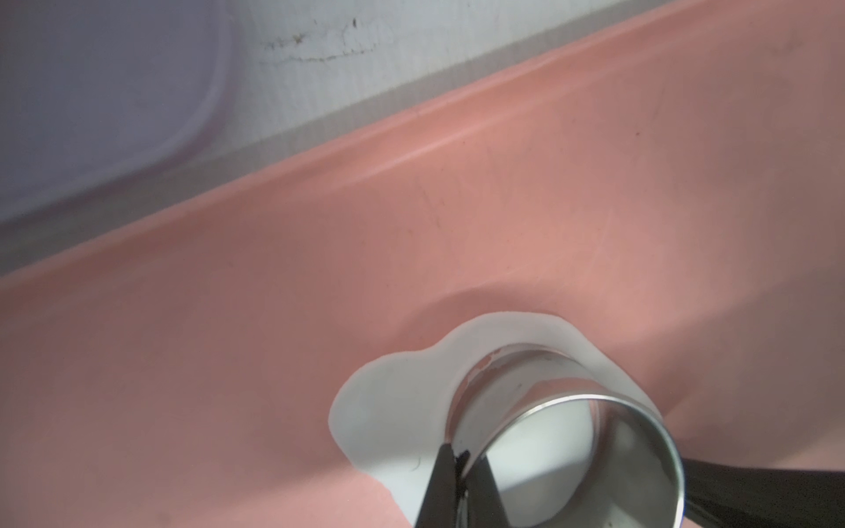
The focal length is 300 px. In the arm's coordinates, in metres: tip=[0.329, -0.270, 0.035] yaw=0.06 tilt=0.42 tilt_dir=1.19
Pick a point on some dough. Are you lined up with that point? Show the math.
Dough: at (393, 401)
Spot straight below the gripper: (431, 412)
Error right in the image: about -0.014 m
Error up in the image: about 0.006 m
Image right, in the arm's axes = (cos(yaw), sin(yaw)) = (cos(0.06), sin(0.06)) = (0.998, 0.060)
Image up, in the arm's axes = (-sin(yaw), cos(yaw)) = (-0.060, 0.998)
Move = error right * image right + error up * image up = -0.014 * (0.998, 0.060) + 0.006 * (-0.060, 0.998) = (-0.014, 0.005) m
Goal = tip + move = (0.329, -0.270) + (-0.014, 0.005) = (0.315, -0.265) m
Distance to move = sqrt((-0.014)^2 + 0.005^2) = 0.015 m
Lined up (within 0.02 m)? 0.015 < 0.02, so yes
